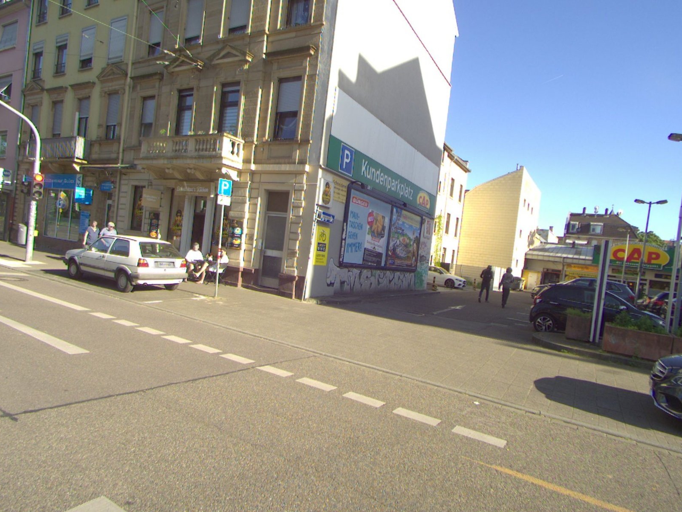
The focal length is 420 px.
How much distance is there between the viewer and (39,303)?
27.3 feet

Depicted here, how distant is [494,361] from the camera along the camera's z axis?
8122 mm

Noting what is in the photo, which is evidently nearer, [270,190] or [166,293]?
[166,293]

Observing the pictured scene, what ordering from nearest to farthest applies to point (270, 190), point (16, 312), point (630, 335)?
point (16, 312)
point (630, 335)
point (270, 190)

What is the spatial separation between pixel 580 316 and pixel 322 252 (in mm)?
7548

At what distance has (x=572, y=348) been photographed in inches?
375

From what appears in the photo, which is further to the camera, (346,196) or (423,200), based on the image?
(423,200)

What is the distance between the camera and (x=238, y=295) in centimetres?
1275

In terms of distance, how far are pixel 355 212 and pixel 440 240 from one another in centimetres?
2454

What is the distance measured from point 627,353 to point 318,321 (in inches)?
271

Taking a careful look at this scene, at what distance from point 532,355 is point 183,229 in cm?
1281

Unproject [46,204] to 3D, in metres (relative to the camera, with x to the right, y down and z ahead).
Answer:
(-15.41, -2.58, 22.01)

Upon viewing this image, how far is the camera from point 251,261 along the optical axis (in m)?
14.4

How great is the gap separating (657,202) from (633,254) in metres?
23.1

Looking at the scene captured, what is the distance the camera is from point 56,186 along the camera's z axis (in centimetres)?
2109

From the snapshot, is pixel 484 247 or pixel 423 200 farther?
pixel 484 247

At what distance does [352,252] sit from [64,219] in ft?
58.7

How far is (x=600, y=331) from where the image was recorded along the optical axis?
9981 mm

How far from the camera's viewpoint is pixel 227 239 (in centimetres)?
1529

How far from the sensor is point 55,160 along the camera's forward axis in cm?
2136

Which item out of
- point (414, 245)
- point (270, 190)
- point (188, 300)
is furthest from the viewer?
point (414, 245)

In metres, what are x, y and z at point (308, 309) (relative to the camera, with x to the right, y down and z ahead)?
(-0.89, 1.44, 11.64)

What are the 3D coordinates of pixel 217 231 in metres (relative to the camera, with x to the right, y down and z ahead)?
(-4.56, -0.89, 15.59)
